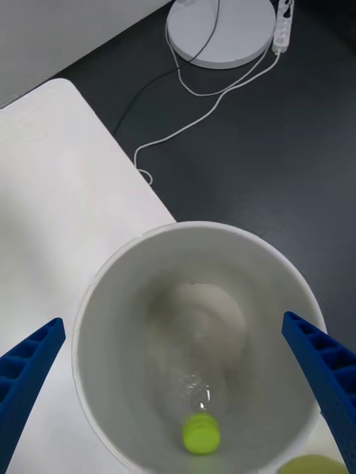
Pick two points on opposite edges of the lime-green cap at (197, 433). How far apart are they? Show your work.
Physical size: about 3.2 cm
Edges: (182, 433), (219, 433)
Apparent size = 219 - 182 = 37 px
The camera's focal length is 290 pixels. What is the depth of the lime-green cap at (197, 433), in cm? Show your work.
Distance = focal length * physical size / apparent size = 290 * 3.2 / 37 = 25.1 cm
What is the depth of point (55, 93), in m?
0.606
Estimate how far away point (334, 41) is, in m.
1.499
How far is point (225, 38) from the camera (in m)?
1.498
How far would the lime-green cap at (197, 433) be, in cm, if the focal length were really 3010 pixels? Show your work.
Distance = focal length * physical size / apparent size = 3010 * 3.2 / 37 = 260.3 cm
